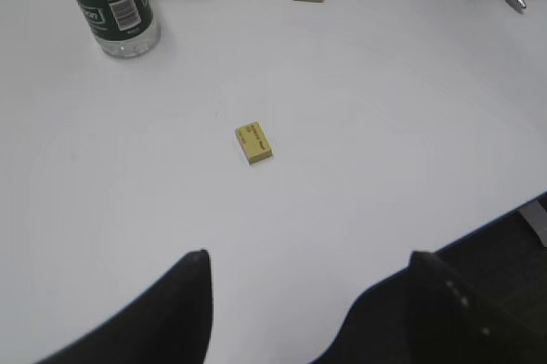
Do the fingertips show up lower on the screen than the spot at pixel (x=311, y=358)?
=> no
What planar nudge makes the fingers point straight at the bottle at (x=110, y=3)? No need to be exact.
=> 6 inches left / 2 inches up
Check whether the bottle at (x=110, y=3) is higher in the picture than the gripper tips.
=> yes
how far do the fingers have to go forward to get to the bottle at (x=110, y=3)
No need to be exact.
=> 12 inches
